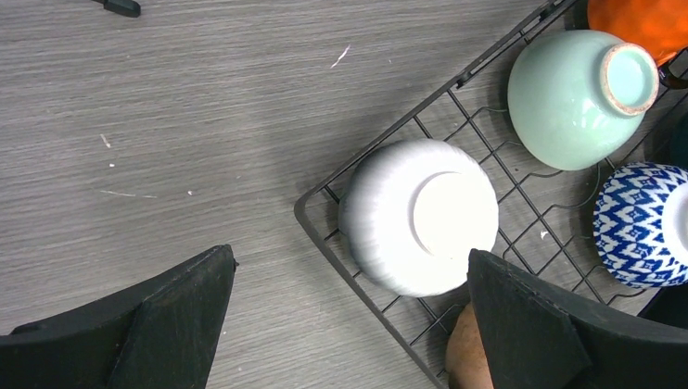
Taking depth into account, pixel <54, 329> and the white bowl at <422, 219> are 196 millimetres apart.
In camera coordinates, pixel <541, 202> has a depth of 362 millimetres.
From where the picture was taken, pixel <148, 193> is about 294 millimetres away.
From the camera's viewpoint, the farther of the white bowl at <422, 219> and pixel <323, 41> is pixel <323, 41>.
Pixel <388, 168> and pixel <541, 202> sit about 185 millimetres from each other.
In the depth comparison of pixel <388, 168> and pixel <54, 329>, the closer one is pixel <54, 329>.
